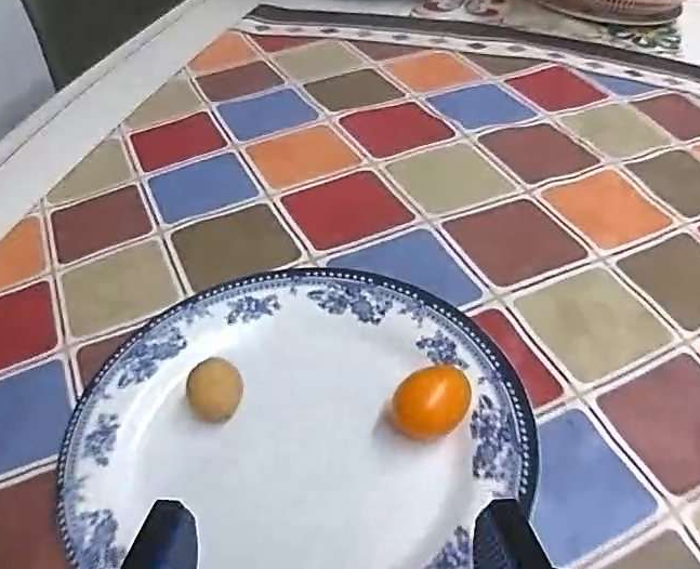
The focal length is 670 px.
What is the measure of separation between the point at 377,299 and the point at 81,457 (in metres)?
0.17

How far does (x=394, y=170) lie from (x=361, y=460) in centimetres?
22.9

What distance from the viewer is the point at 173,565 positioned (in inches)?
4.07

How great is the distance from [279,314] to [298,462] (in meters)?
0.09

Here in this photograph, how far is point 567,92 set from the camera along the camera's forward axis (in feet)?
1.73

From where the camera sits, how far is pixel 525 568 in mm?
97

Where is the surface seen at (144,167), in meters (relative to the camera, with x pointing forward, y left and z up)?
(0.482, 0.154, 0.090)

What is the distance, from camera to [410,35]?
62.4 centimetres

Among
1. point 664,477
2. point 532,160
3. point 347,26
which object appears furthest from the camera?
point 347,26

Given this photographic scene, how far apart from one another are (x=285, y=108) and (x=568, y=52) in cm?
27.9

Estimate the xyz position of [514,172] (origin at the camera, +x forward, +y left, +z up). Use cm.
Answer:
(44.4, -11.2, 7.7)

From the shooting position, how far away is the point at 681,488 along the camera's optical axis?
0.875 feet

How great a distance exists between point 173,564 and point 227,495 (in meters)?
0.18

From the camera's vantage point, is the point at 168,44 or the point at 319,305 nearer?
the point at 319,305

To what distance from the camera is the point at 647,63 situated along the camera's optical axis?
57.3cm

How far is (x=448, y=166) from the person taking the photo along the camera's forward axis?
455 millimetres

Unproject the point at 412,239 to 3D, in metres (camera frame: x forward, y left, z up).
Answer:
(0.399, -0.038, 0.027)

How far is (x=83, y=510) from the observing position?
0.875 feet

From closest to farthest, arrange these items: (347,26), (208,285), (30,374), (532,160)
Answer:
(30,374) < (208,285) < (532,160) < (347,26)

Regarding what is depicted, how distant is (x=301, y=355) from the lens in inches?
13.14

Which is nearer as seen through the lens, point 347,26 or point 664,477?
point 664,477

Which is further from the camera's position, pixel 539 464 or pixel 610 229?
pixel 610 229

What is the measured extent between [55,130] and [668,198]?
50.1cm
